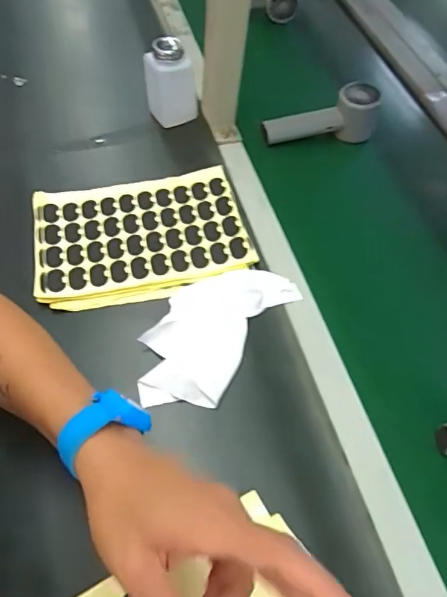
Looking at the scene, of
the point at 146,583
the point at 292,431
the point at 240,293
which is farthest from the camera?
the point at 240,293

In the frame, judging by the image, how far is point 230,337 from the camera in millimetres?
442

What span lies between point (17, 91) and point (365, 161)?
52.3 centimetres

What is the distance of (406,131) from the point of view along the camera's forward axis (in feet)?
2.147

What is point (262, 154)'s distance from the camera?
2.033 feet

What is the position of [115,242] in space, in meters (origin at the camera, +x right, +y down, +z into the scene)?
(-0.121, -0.063, 0.503)

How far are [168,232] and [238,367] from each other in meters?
0.181

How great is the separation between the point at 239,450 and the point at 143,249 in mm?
238

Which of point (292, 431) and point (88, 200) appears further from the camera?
point (88, 200)

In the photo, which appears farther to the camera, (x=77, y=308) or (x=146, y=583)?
(x=77, y=308)

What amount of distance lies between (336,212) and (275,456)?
1.146 feet

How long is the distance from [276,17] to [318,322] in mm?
614

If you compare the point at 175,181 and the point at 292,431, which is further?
the point at 175,181

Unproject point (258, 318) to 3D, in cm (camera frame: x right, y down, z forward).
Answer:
(3.5, 2.0, 46.4)

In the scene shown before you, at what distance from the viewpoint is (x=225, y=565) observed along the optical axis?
24.3cm

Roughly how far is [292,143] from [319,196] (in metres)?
0.080

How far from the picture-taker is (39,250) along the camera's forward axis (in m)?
0.490

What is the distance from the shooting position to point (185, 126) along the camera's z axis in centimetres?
63.1

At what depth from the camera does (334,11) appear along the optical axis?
827 millimetres

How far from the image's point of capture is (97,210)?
20.90 inches

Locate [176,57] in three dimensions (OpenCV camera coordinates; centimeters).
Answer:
(-5.8, -29.5, 55.8)

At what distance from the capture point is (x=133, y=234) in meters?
0.511

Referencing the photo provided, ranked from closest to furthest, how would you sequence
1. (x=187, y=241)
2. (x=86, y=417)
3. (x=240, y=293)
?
(x=86, y=417) → (x=240, y=293) → (x=187, y=241)
